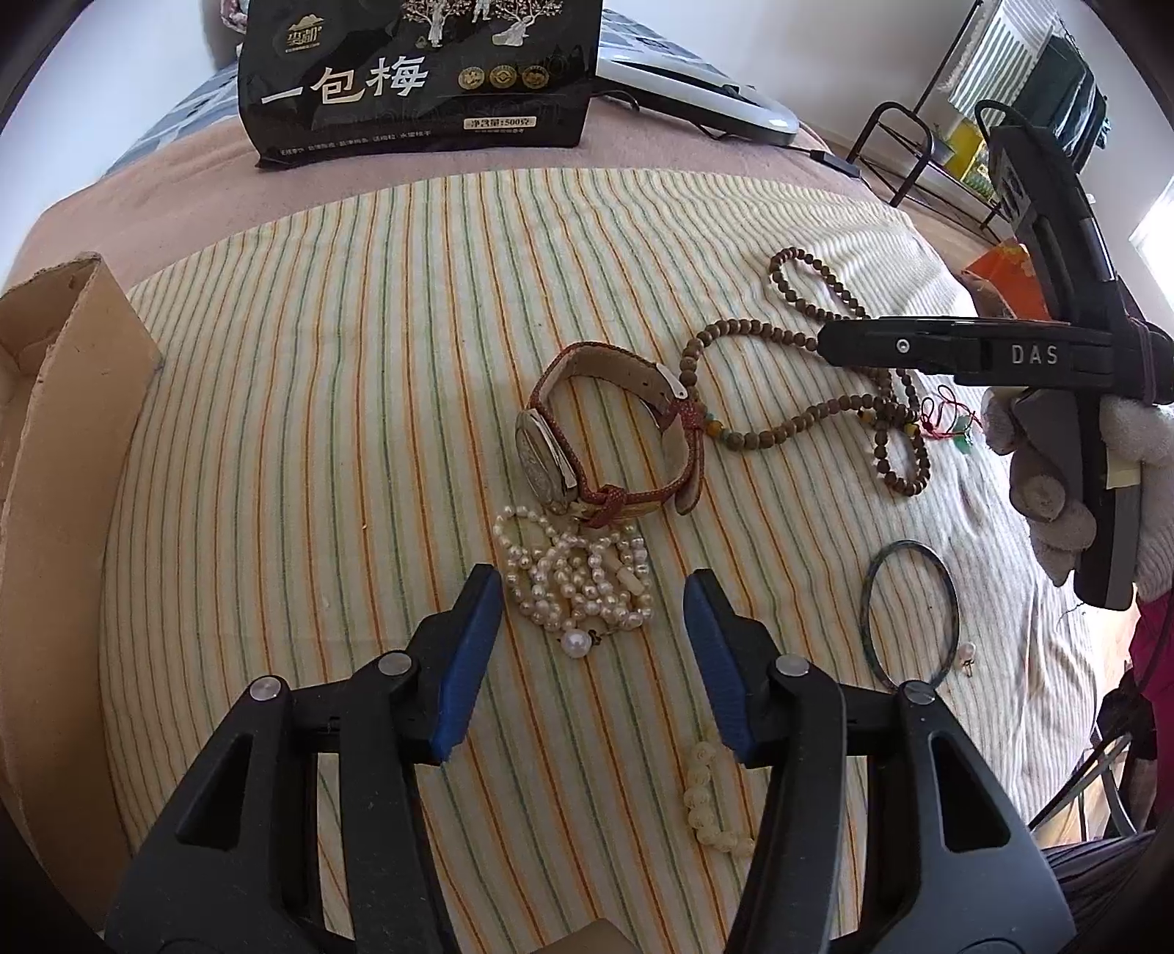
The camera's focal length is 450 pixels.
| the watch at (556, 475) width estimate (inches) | 2.3 |
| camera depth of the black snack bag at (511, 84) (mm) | 203 |
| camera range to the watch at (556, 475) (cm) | 12.5 |
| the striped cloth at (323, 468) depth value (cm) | 12.9 |
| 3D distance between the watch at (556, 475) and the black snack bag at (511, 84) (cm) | 25.2 |
